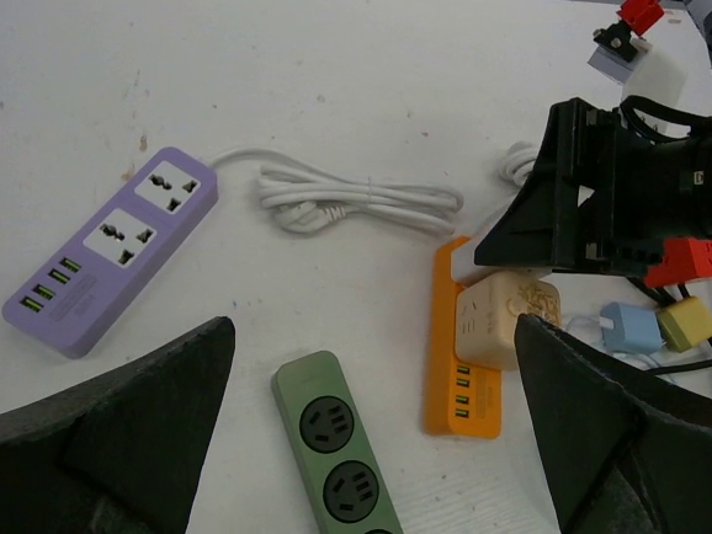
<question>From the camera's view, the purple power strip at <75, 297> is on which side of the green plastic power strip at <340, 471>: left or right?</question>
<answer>left</answer>
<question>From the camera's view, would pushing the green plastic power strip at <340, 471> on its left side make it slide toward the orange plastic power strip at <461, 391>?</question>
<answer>yes</answer>
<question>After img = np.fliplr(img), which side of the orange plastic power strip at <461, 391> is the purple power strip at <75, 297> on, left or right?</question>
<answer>right</answer>
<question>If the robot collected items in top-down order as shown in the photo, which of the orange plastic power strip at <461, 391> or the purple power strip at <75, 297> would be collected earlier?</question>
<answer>the purple power strip</answer>
